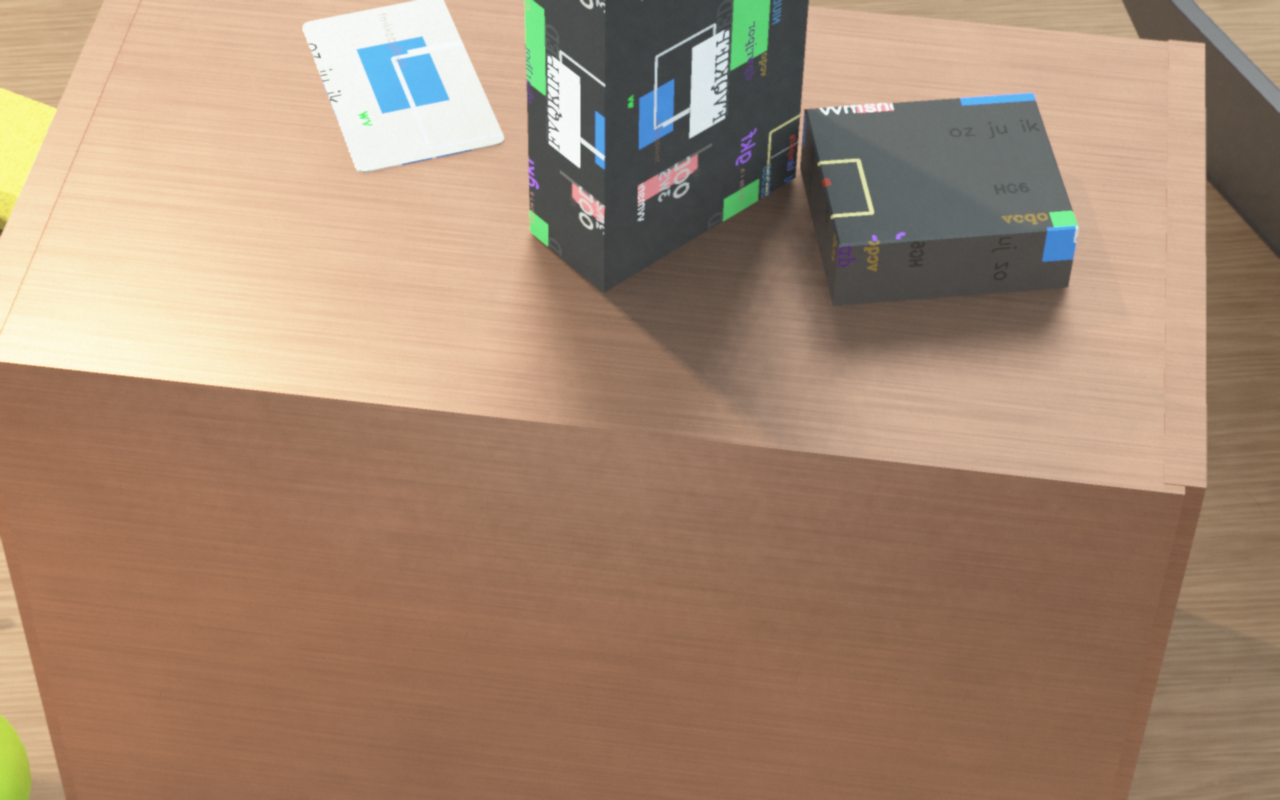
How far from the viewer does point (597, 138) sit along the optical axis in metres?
0.862

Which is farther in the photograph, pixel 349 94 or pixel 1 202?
pixel 1 202

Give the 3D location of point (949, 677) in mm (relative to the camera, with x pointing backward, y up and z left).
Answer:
(-937, -96, -107)

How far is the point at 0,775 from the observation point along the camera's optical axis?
108.3 cm

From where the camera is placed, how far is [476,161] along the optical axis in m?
0.954

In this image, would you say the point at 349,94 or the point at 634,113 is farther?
the point at 349,94

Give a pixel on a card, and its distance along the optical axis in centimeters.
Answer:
(401,85), 98.0 centimeters

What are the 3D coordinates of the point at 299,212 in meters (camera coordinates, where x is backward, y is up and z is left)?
(-0.935, 0.065, 0.118)

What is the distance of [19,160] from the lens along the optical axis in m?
1.353

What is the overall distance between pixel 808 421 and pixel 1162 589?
13.2 centimetres

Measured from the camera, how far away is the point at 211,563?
0.948 metres

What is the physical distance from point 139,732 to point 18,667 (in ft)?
0.581

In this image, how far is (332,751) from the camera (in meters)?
1.022

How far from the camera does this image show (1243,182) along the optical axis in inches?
52.35

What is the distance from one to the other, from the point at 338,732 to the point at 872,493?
9.95 inches

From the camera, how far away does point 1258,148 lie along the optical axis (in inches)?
48.61

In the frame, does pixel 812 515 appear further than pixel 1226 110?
No

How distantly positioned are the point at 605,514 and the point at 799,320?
92mm
